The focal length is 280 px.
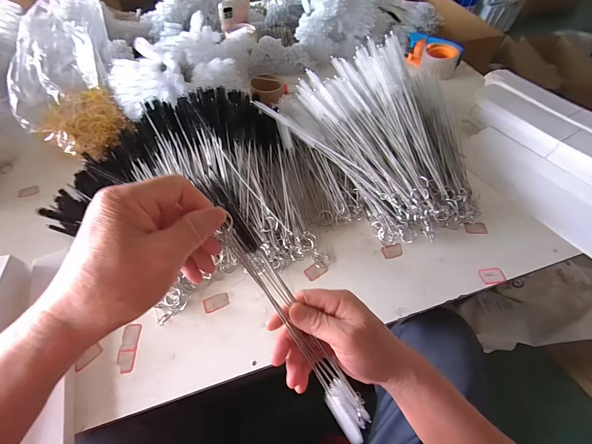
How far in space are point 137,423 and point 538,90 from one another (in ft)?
3.025

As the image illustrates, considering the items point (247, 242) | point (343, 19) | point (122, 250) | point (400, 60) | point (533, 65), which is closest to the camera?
point (122, 250)

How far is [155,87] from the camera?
20.78 inches

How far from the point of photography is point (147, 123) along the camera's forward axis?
1.606ft

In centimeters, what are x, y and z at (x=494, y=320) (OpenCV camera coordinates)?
(61.7, 30.7, 88.2)

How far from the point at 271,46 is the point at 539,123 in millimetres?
621

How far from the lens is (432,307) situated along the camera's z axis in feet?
1.360

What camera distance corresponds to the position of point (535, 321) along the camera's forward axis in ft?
2.584

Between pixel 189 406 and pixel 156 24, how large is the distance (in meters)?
0.906

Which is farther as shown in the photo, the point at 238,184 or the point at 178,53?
the point at 178,53

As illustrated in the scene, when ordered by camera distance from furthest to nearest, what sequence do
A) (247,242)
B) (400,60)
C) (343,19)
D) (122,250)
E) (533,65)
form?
(533,65), (343,19), (400,60), (247,242), (122,250)

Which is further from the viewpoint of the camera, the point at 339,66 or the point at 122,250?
the point at 339,66

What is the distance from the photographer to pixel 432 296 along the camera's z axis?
425mm

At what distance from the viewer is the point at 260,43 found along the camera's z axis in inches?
27.53

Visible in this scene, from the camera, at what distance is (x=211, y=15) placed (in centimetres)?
80.4

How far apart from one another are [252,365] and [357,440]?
14.8cm

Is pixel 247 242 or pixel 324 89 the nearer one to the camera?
pixel 247 242

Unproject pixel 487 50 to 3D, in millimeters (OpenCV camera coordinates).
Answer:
(807, -724, 1196)

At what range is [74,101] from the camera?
536 millimetres

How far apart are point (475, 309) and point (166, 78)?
1057 mm

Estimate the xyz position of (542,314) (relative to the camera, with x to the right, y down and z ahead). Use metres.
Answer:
(0.668, 0.250, 0.769)

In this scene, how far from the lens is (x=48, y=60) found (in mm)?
538

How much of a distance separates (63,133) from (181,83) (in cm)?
23.6
